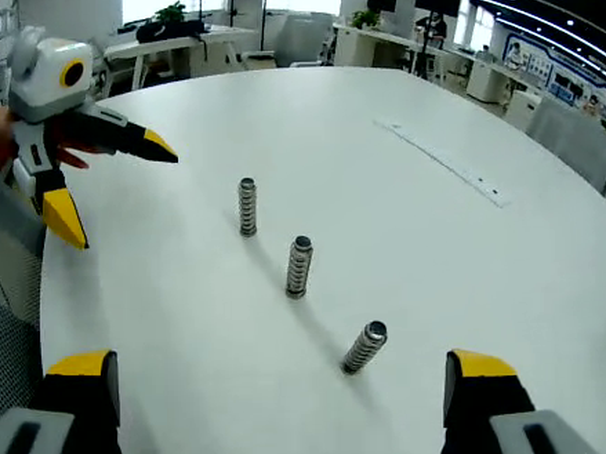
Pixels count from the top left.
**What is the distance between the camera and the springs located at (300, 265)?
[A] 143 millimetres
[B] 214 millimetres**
B

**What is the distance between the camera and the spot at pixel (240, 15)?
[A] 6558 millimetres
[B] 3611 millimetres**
B

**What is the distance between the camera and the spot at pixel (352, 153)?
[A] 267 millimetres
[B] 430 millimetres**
B

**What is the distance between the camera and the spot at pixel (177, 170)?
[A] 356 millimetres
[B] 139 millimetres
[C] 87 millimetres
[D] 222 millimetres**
A

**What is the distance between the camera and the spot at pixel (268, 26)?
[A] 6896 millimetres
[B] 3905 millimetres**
B

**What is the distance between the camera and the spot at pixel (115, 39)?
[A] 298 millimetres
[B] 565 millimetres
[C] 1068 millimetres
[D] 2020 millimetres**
D

